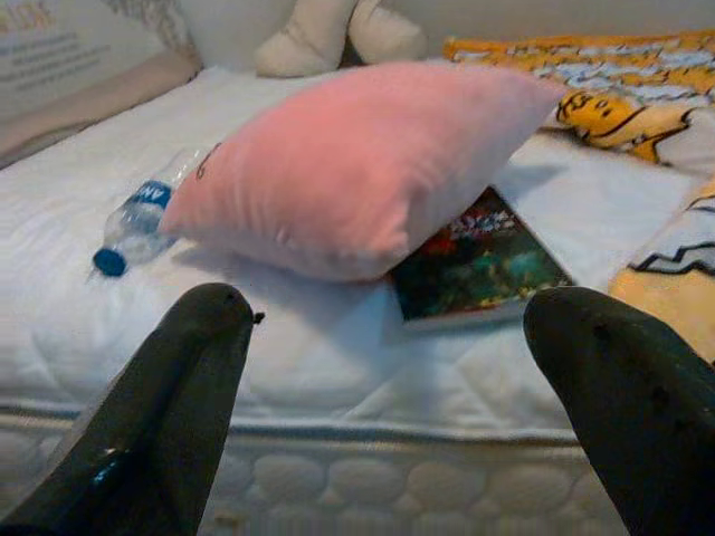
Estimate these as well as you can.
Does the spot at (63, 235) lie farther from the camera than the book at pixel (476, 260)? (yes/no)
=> Yes.
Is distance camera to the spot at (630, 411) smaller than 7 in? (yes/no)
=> Yes.
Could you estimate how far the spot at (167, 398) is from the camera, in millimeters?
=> 62 mm.
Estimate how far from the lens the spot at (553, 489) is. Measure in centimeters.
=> 36.1 cm.
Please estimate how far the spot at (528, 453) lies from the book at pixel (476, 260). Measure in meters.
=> 0.159 m.
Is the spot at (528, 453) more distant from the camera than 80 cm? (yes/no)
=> No.
